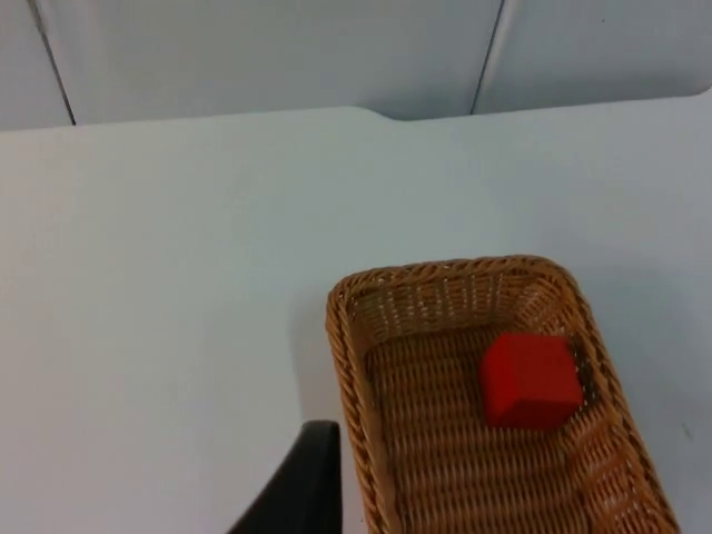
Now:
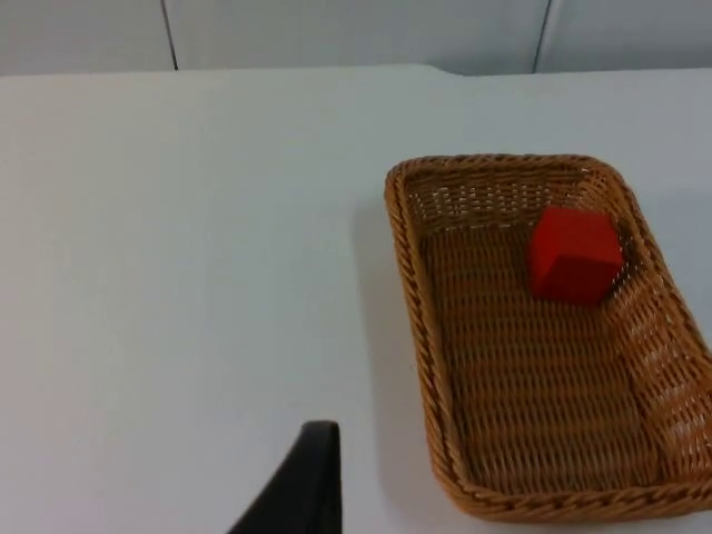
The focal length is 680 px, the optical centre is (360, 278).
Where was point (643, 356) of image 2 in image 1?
[602, 499]
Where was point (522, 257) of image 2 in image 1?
[474, 371]
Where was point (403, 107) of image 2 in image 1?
[337, 165]
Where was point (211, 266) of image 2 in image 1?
[133, 404]
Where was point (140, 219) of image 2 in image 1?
[45, 344]
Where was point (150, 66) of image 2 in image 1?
[41, 122]
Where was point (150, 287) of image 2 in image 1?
[64, 440]
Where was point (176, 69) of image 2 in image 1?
[73, 124]
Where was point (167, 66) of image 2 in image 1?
[62, 120]
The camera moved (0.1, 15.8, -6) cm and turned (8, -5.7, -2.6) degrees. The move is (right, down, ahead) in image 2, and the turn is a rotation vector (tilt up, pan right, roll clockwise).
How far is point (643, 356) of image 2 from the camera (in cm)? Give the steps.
Match in image 1: (602, 499)
Lens distortion: small
With the camera's turn undone = (602, 499) rotated by (-8, 5.7, 2.6) degrees = (685, 636)
Disparity in y = 636 - 356 = 280 px
Pixels from centre = 636 - 278 = 358 px
Depth = (focal length * move down - pixels from centre * move ahead) / disparity = (680 * 15.8 - 358 * (-6)) / 280 = (10744 - (-2148)) / 280 = 12892 / 280 = 46.0 cm
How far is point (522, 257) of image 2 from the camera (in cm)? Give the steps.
Match in image 1: (474, 371)
Lens distortion: small
With the camera's turn undone = (474, 371) rotated by (-8, 5.7, 2.6) degrees = (543, 481)
Disparity in y = 481 - 257 = 224 px
Pixels from centre = 481 - 278 = 203 px
Depth = (focal length * move down - pixels from centre * move ahead) / disparity = (680 * 15.8 - 203 * (-6)) / 224 = (10744 - (-1218)) / 224 = 11962 / 224 = 53.4 cm
